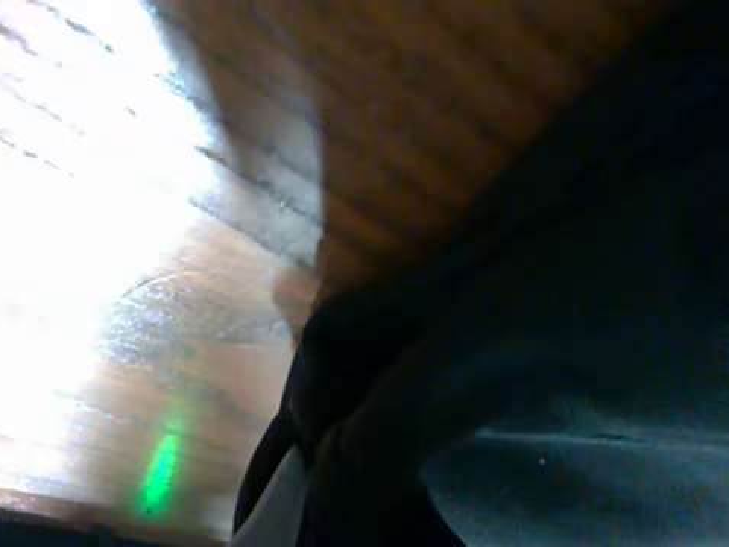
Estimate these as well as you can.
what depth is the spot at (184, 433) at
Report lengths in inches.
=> approx. 5.4 inches
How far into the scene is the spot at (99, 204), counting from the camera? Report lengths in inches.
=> approx. 2.9 inches
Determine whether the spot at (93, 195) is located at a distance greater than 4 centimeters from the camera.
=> yes
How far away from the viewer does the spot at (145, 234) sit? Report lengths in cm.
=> approx. 8.0 centimeters
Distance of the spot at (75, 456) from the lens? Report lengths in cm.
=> approx. 15.0 centimeters
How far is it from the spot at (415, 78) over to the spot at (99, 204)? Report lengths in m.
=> approx. 0.051 meters
